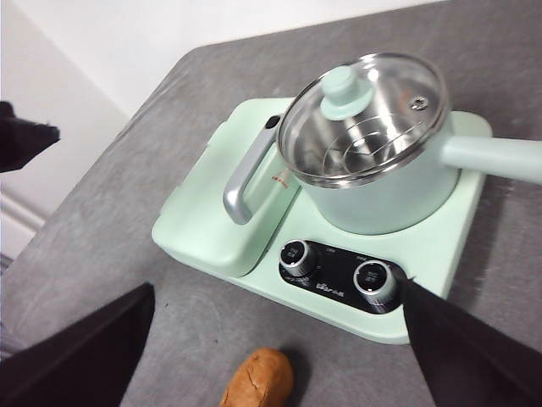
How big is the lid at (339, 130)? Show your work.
Actual size ≈ 15.0 cm
Edge pixels: (284, 159), (442, 79)
Size in the image = √((442 − 284)² + (159 − 79)²) = 177 px
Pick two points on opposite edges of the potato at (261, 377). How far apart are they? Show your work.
Actual size ≈ 5.6 cm
Edge pixels: (233, 377), (292, 377)
Size in the image = 292 − 233 = 59 px
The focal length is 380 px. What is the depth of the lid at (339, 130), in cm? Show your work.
Distance from the camera = focal length × actual size ÷ size in the image = 380 × 15.0 ÷ 177 = 32.2 cm
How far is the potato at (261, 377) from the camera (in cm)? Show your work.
Distance from the camera = focal length × actual size ÷ size in the image = 380 × 5.6 ÷ 59 = 36.1 cm
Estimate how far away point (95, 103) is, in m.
1.574
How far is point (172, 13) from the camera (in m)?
0.986
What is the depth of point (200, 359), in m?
0.450
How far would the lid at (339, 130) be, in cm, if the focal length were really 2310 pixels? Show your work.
Distance from the camera = focal length × actual size ÷ size in the image = 2310 × 15.0 ÷ 177 = 195.8 cm
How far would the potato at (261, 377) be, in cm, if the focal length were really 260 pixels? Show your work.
Distance from the camera = focal length × actual size ÷ size in the image = 260 × 5.6 ÷ 59 = 24.7 cm
